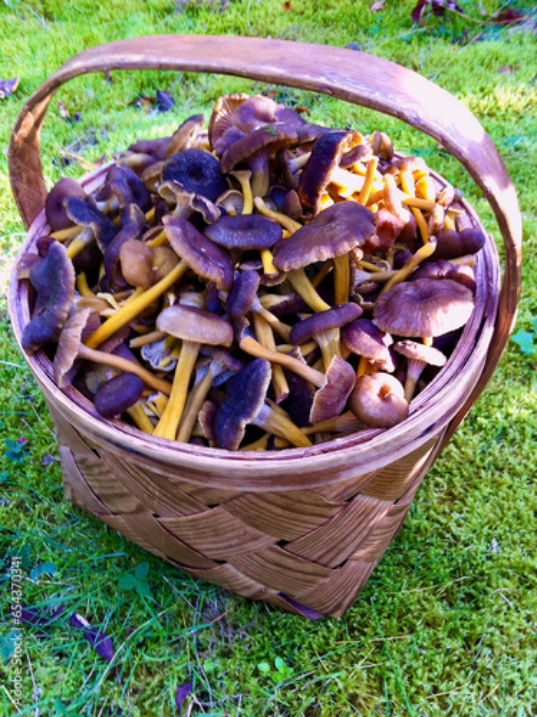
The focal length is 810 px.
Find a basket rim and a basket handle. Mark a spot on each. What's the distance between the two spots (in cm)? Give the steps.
Basket rim: pixel (296, 455), depth ≈ 40.5 cm
Basket handle: pixel (313, 78), depth ≈ 38.9 cm
Offset in the image plane ≈ 18.4 cm
Depth offset = 40.5 - 38.9 = 1.6 cm
Straight-line distance = sqrt(offset in the image plane^2 + depth offset^2) = sqrt(18.4^2 + 1.6^2) = 18.5 cm
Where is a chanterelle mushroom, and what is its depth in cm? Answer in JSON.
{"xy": [190, 349], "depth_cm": 44.5}
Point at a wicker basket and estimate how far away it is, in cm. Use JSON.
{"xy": [285, 492], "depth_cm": 41.9}
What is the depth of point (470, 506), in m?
0.585
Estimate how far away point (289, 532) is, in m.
0.448
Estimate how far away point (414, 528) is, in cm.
57.7
